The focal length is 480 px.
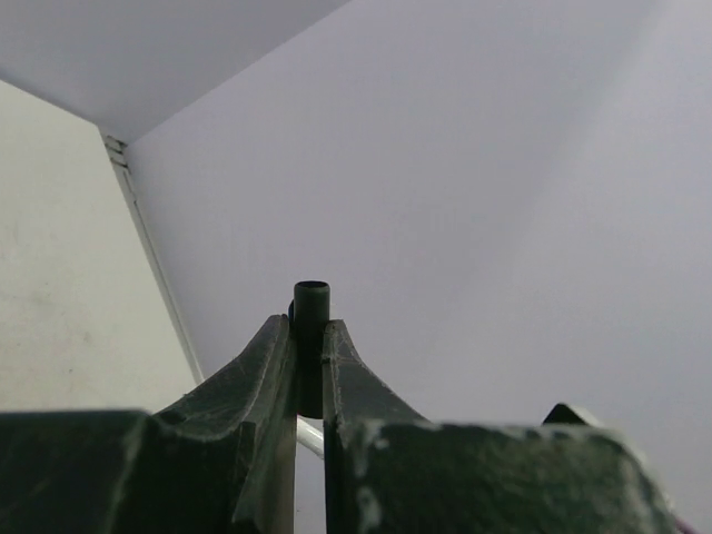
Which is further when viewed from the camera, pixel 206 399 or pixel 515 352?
pixel 515 352

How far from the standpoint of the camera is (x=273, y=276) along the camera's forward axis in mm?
793

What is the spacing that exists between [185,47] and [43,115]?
0.763 feet

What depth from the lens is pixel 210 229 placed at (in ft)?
2.716

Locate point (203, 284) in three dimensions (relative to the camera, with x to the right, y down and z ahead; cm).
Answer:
(-26.5, 3.0, 82.0)

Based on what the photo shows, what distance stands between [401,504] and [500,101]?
0.794 metres

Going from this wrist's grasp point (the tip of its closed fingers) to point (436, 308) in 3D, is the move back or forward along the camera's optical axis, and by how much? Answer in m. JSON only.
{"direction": "forward", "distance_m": 0.584}

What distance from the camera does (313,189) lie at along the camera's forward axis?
2.610ft

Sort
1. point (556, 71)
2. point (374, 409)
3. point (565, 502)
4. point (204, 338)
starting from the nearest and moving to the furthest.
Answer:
point (565, 502), point (374, 409), point (556, 71), point (204, 338)

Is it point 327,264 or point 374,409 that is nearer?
point 374,409

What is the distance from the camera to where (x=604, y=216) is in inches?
27.57

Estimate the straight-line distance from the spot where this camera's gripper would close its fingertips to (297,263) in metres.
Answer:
0.644

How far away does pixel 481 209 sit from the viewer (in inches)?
28.94

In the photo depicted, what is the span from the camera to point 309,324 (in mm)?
139

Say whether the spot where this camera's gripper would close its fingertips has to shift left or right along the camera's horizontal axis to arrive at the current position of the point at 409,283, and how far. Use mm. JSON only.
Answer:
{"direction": "right", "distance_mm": 96}

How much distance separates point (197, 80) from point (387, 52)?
1.072 ft

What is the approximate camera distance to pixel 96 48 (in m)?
0.657

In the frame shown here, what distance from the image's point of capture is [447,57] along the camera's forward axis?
77.1cm

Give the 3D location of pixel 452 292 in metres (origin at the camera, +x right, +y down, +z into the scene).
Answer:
(0.143, 0.038, 0.730)

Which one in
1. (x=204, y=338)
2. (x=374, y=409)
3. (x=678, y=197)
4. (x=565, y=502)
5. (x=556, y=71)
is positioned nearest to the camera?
(x=565, y=502)

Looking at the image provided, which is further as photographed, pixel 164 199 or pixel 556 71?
pixel 164 199

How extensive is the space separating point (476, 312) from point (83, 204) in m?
0.592

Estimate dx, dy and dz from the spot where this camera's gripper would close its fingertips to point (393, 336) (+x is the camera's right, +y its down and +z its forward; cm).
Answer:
(7.1, 8.8, 59.2)

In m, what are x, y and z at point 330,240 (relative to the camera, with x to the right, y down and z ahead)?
(-0.041, -0.042, 0.779)

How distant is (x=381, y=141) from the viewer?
77.9 cm

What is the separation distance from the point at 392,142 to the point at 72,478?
30.63 inches

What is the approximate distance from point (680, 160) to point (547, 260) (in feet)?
0.724
